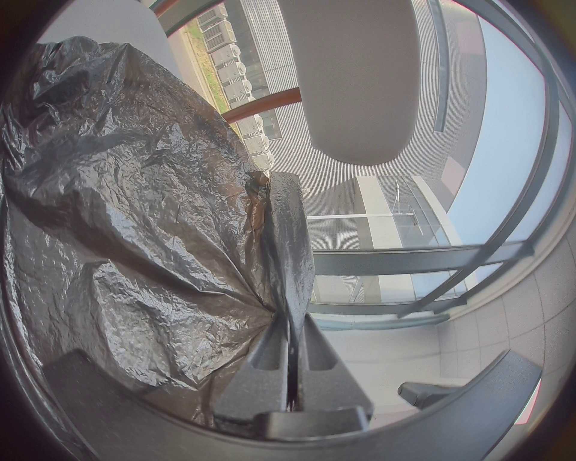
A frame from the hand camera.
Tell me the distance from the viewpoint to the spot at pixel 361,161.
170 millimetres
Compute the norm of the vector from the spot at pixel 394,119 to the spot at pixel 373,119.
27 millimetres
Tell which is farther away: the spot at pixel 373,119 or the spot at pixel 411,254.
the spot at pixel 411,254
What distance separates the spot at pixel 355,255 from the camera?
1055 millimetres
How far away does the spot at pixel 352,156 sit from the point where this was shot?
169 millimetres
